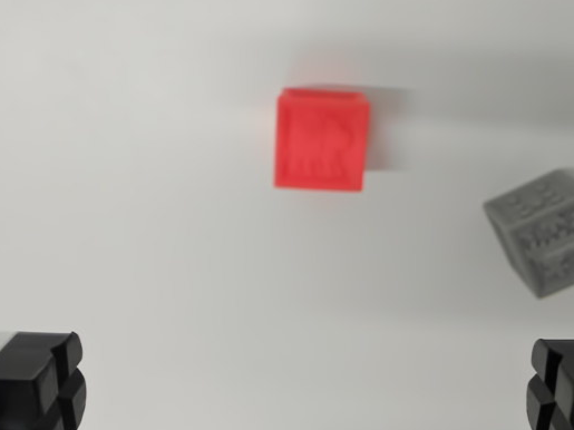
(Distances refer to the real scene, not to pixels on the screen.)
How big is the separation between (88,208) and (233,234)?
10.3 cm

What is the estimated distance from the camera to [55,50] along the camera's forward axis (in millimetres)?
376

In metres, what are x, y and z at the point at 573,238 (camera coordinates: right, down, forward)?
(0.176, 0.015, 0.340)

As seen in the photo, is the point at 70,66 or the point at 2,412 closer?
the point at 2,412

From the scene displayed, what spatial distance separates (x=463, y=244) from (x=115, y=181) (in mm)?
249

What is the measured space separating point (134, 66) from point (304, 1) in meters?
0.12

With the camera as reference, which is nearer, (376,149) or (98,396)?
(376,149)

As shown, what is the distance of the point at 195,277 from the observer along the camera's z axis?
16.54 inches

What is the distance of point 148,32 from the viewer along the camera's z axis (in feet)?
1.21

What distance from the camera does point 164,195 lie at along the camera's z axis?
1.318 feet

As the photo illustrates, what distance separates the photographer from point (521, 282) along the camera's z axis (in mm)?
405

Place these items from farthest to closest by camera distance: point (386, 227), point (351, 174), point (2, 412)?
point (386, 227)
point (351, 174)
point (2, 412)

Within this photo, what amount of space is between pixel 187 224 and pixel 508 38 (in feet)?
0.82

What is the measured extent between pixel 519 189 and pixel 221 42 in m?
0.22

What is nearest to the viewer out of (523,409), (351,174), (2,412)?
(2,412)

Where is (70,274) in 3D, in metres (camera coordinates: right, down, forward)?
(-0.158, 0.043, 0.425)

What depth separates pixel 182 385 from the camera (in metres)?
0.45

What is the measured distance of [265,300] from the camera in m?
0.42

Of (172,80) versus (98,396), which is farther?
(98,396)

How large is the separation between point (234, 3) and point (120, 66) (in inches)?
3.37

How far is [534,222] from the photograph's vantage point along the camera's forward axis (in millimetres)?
338

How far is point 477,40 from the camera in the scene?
0.36 metres

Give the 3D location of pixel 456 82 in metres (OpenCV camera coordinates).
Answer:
(0.111, -0.087, 0.365)
